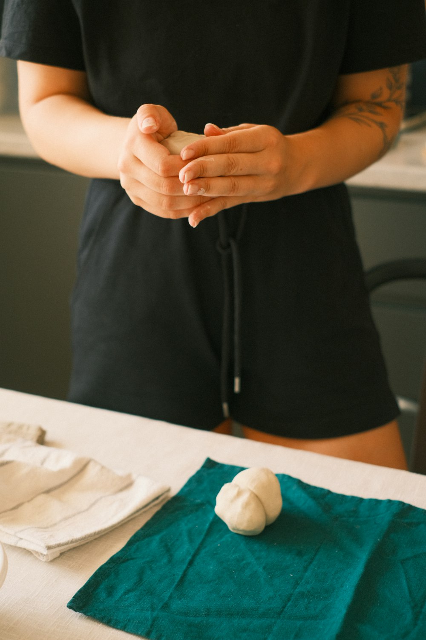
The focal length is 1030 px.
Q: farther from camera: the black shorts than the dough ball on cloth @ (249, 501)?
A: yes
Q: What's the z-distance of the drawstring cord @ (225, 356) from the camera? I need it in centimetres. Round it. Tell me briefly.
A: About 125 cm.
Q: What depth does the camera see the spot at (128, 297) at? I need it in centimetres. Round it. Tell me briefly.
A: About 128 cm from the camera.
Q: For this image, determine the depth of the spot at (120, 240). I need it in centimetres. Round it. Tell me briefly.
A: I'd estimate 128 cm.
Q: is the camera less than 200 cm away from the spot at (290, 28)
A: yes
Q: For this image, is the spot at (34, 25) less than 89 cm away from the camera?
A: no
